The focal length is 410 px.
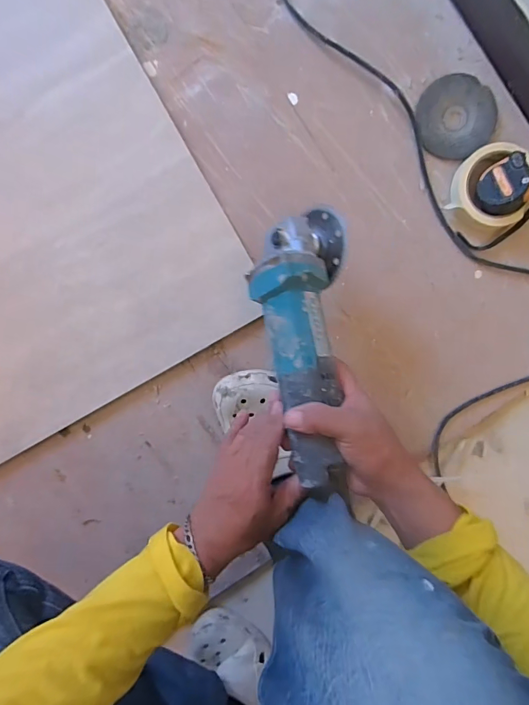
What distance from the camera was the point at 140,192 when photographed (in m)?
0.55

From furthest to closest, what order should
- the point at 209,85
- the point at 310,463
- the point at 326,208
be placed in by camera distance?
the point at 209,85, the point at 326,208, the point at 310,463

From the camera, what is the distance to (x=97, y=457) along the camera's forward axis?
0.57 meters

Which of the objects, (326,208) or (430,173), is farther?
(430,173)

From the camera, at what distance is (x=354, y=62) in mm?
529

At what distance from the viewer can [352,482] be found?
37.1cm

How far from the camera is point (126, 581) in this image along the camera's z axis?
324 millimetres

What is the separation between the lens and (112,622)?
301 millimetres

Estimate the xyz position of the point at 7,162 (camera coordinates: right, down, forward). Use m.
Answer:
(-0.334, -0.247, 0.537)

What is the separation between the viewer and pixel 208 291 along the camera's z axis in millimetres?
545

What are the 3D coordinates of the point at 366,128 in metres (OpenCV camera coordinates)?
(0.132, -0.289, 0.533)

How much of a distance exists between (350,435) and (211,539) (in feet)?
0.51

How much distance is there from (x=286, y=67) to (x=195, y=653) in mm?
801

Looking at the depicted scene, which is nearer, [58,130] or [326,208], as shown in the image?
[326,208]

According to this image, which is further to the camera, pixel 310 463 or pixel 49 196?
pixel 49 196

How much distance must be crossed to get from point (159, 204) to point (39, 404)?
32.0 centimetres

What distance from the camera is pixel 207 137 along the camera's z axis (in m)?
0.54

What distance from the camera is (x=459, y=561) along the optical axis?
0.32 m

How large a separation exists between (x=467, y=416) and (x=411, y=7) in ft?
1.76

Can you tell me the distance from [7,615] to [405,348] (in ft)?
1.78

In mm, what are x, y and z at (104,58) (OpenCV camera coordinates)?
(-206, -378, 534)

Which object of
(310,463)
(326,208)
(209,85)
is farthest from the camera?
(209,85)

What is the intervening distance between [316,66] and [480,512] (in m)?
0.65
